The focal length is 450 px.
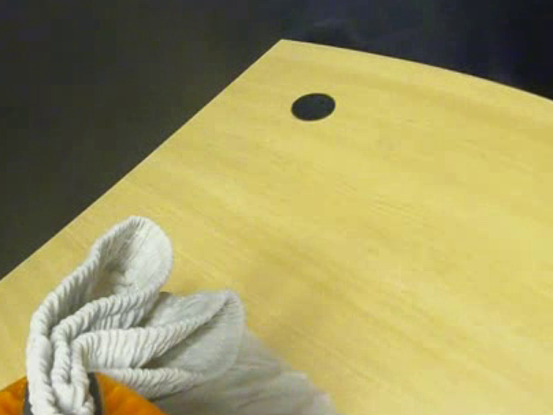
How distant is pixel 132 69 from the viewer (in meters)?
0.476

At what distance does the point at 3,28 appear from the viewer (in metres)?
0.342

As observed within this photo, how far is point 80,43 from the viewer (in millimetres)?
414

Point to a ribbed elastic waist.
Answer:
(119, 334)

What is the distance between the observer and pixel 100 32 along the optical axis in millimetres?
431

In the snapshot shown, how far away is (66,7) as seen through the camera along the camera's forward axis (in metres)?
0.391
